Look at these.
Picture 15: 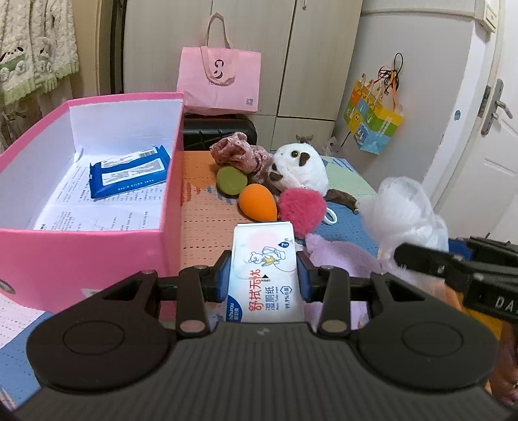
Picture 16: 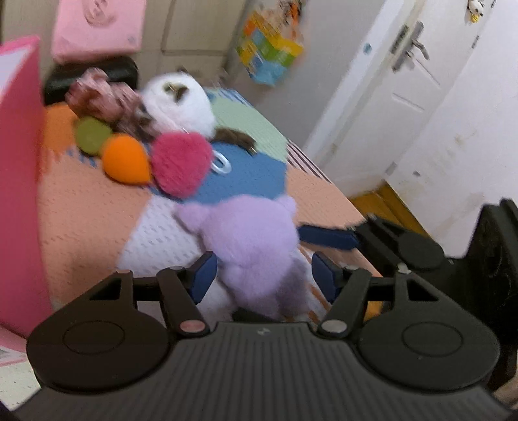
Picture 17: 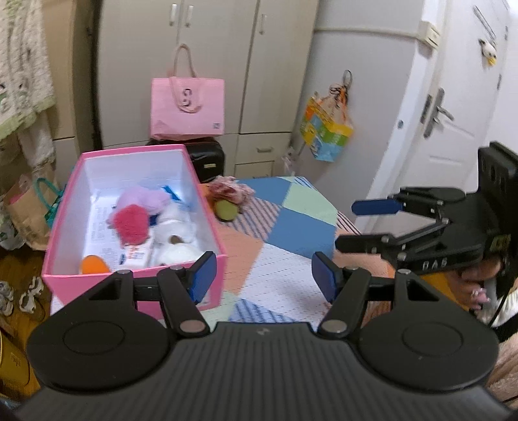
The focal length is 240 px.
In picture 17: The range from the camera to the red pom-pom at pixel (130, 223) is 31.9 centimetres.
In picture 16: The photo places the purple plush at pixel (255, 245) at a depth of 15.7 centimetres.
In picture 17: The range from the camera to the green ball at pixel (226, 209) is 43.1 centimetres.
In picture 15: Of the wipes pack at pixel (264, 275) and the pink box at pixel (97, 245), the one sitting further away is the wipes pack.
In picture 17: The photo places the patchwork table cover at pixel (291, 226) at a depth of 46.5 centimetres.
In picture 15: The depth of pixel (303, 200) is 27.6 centimetres.
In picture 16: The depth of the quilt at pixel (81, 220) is 15.4 centimetres.
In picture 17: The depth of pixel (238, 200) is 42.3 centimetres.
